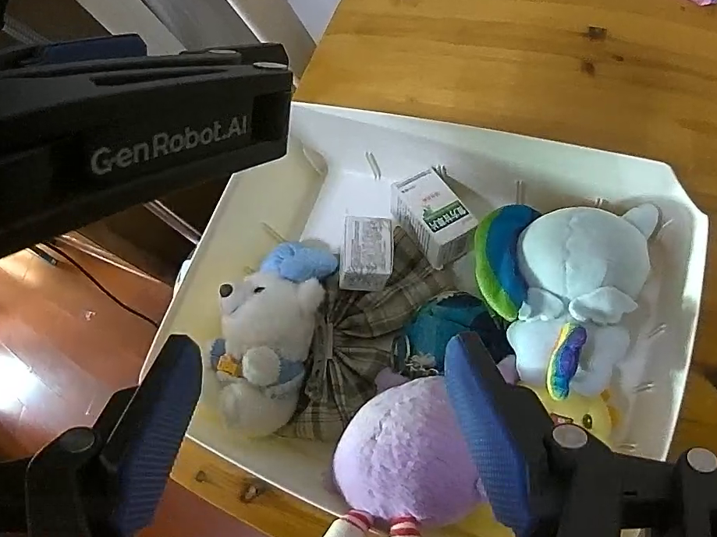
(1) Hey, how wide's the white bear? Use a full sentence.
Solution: A gripper closing on the white bear needs an opening of about 63 millimetres.
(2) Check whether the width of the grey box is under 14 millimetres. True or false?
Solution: False.
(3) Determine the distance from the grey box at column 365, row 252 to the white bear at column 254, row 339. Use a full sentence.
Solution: The real-world distance between the grey box and the white bear is approximately 91 millimetres.
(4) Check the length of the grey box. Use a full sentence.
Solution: Taking its longest dimension, the grey box measures about 50 millimetres.
